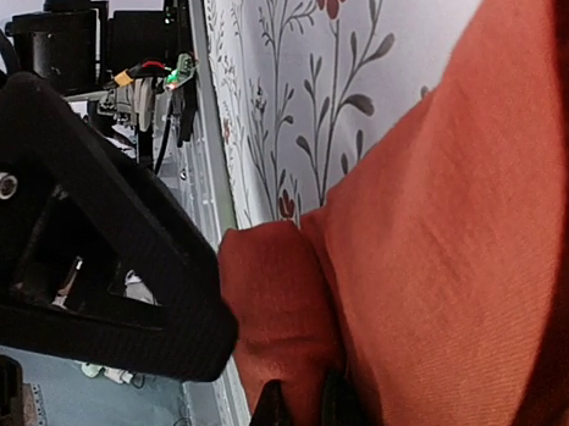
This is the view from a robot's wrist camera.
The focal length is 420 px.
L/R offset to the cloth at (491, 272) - Right by 0.019 meters
